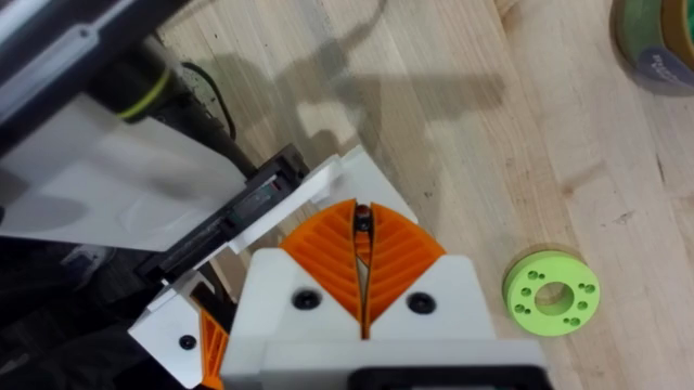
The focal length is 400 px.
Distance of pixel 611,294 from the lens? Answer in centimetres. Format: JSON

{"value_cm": 40}

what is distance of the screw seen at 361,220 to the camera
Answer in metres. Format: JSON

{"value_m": 0.17}

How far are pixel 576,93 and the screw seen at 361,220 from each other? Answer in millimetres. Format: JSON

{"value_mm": 289}

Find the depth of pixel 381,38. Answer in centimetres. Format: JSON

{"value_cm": 35}

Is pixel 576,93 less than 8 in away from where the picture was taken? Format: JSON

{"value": false}

